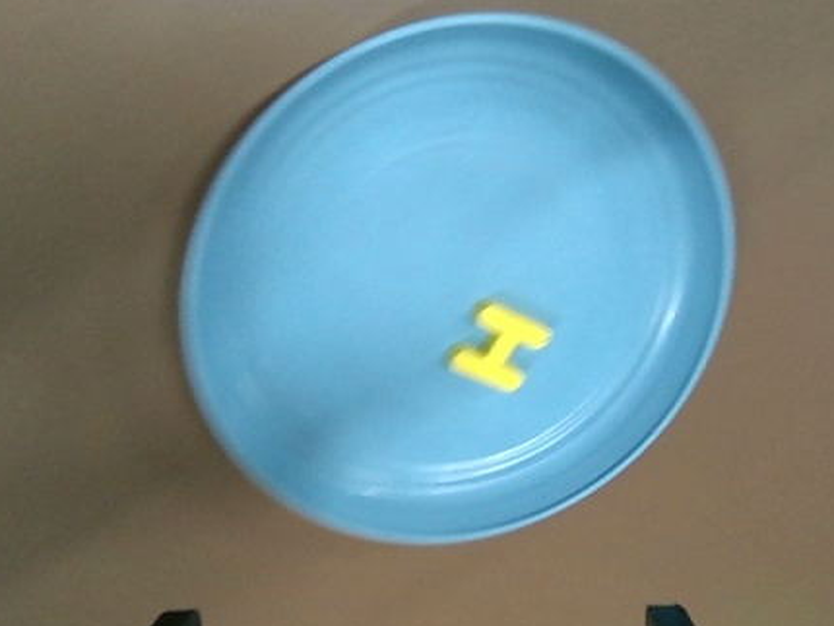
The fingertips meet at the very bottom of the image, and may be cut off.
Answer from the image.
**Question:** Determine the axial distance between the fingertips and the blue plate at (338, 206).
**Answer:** Around 9.9 cm

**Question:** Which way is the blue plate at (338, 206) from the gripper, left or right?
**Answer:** Left

